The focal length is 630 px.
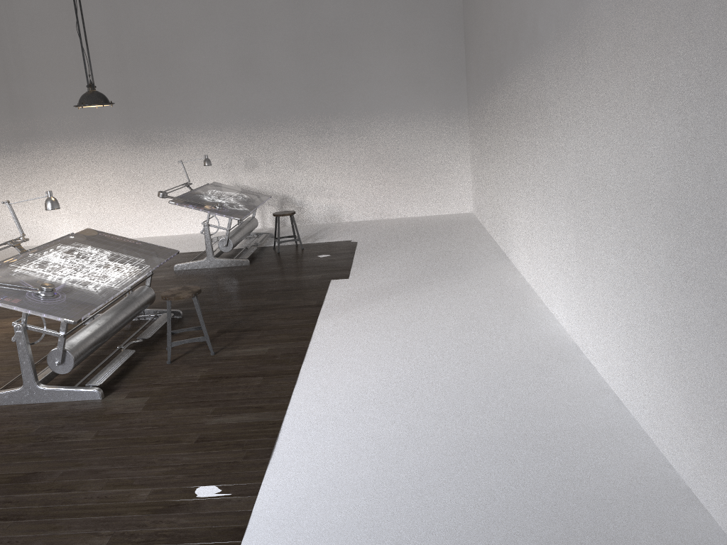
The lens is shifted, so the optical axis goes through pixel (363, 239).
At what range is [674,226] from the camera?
2.83m

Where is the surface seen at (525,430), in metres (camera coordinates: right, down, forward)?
(0.89, 1.06, 3.48)

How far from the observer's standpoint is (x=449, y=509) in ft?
9.38

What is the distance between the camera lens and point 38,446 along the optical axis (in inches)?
149

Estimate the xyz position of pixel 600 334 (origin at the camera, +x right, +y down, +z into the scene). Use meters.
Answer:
(1.52, 0.61, 4.03)

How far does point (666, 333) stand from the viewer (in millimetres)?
3001

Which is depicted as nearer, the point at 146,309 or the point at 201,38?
the point at 146,309

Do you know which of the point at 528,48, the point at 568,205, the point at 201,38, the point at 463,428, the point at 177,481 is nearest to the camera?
the point at 177,481

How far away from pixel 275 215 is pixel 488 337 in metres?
4.38

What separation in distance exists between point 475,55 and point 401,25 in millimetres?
1645

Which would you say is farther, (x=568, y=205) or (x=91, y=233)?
(x=91, y=233)

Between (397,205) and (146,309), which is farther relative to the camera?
(397,205)

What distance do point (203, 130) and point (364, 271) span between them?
4.59 meters

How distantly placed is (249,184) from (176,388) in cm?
635

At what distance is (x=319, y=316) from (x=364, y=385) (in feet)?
5.21

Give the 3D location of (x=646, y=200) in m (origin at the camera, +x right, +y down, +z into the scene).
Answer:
(1.41, -0.19, 3.12)

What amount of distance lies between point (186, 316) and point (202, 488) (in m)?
3.05

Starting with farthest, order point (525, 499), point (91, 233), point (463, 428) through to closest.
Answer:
point (91, 233) > point (463, 428) > point (525, 499)

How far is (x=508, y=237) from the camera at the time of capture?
7.14 meters

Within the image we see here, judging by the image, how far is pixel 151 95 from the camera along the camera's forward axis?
1020 cm

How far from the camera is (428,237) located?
873cm

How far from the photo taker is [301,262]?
7866 mm

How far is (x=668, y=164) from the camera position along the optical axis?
2843 mm
